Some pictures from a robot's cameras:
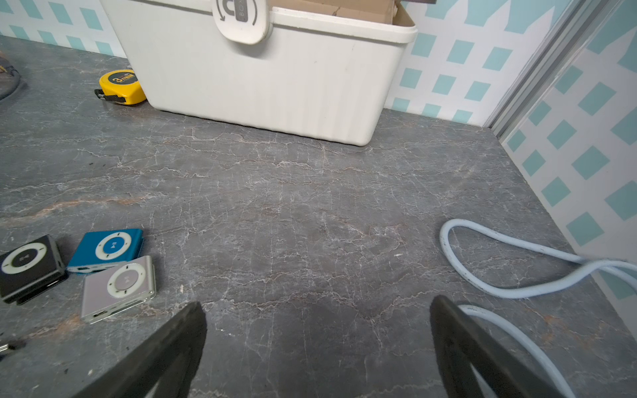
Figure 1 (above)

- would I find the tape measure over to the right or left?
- left
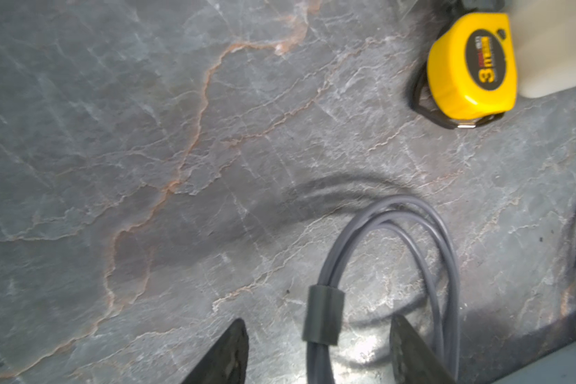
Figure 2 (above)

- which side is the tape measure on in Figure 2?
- right
